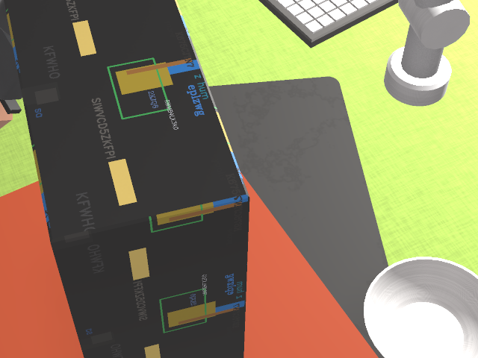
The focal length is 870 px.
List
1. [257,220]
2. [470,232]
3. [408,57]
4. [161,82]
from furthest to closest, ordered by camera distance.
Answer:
[408,57] > [470,232] > [257,220] > [161,82]

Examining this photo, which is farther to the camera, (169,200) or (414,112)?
(414,112)

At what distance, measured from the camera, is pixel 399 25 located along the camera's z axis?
113.4 cm

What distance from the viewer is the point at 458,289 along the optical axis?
87.1 cm

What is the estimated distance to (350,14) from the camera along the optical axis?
1.125 m

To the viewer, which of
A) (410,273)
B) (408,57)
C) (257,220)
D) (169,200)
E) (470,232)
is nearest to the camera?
(169,200)

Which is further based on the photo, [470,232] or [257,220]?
[470,232]

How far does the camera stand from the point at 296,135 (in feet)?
3.338

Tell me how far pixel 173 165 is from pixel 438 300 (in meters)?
0.675

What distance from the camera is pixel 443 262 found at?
34.15 inches

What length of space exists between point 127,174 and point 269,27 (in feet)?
2.958

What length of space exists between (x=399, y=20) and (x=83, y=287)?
94.8cm

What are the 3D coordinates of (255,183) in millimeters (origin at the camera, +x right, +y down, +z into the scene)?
(18, 5, 974)

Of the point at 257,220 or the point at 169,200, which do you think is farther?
the point at 257,220

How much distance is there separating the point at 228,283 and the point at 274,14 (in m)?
0.895

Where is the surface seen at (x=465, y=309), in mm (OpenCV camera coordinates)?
(225, 130, 866)

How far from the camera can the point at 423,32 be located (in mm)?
948

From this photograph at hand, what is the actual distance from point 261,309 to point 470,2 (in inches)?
29.58

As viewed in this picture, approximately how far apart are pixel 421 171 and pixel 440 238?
9.0 centimetres

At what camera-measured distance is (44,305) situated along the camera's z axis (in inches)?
21.56

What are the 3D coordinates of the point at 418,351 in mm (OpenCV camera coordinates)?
(174, 168, 847)

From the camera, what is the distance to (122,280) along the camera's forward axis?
0.262 meters

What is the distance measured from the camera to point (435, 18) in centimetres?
93.6
